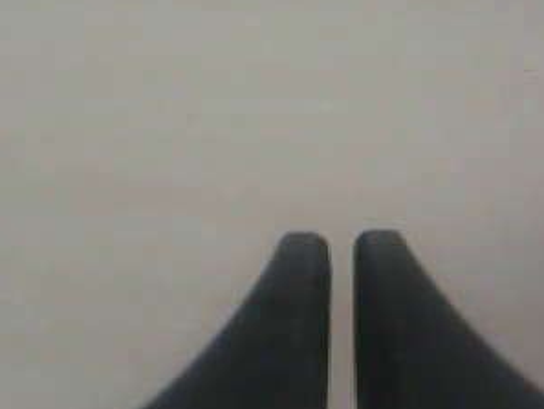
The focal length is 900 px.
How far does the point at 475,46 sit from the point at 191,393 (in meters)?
0.504

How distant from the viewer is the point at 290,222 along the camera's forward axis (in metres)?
0.425

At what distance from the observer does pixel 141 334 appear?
37.3cm

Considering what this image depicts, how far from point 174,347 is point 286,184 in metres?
0.111

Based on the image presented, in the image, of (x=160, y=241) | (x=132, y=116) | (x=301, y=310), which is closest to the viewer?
(x=301, y=310)

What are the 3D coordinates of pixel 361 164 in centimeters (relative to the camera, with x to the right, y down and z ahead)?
(4.6, -2.0, 45.9)

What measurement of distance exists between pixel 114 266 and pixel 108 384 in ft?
0.207

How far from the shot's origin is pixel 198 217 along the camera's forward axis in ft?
1.404

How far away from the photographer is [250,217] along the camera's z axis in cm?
42.7

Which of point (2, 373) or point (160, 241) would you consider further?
point (160, 241)

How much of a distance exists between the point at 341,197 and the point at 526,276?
3.77 inches

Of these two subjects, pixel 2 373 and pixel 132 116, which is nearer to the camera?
pixel 2 373

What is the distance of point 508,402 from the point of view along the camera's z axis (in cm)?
7.6

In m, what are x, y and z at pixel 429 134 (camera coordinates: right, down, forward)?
(0.084, -0.037, 0.478)

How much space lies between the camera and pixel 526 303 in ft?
1.250

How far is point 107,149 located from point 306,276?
15.00 inches

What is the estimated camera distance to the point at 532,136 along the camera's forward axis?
475 millimetres

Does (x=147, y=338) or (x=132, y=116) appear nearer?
(x=147, y=338)

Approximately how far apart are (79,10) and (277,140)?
0.197 metres

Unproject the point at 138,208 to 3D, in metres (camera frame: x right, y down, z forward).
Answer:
(-0.062, 0.001, 0.434)

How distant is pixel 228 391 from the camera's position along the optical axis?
79 mm

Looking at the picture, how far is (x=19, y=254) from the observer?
1.349 ft

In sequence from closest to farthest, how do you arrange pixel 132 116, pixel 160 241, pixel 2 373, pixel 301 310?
pixel 301 310 < pixel 2 373 < pixel 160 241 < pixel 132 116
